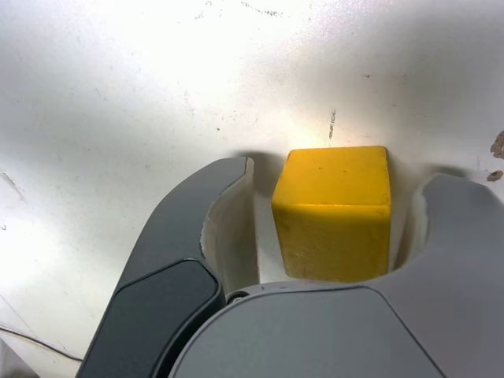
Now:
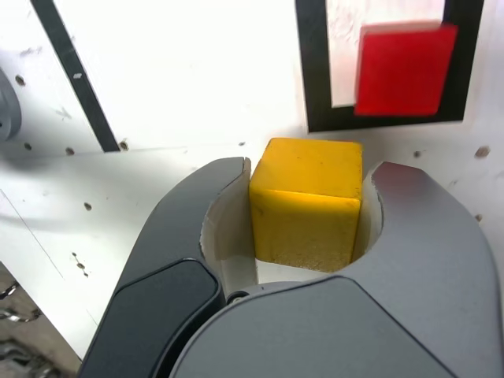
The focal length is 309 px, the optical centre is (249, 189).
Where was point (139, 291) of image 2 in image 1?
on the gripper
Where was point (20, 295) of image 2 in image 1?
out of view
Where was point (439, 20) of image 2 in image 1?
out of view
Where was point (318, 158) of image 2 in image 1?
moved
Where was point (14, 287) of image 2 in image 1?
out of view
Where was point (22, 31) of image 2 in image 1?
out of view
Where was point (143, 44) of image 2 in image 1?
out of view
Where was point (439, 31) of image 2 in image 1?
out of view
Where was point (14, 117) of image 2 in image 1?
out of view
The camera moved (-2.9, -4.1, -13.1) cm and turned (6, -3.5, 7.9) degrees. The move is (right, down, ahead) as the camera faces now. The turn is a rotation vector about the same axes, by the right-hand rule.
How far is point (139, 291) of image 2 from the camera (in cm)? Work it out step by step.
Same point in image 1: it moves with the camera, so can't triangulate
Estimated depth ~ 6.9 cm
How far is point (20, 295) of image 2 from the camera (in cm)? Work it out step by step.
Same point in image 1: out of view, so can't triangulate
Estimated depth ~ 212.6 cm
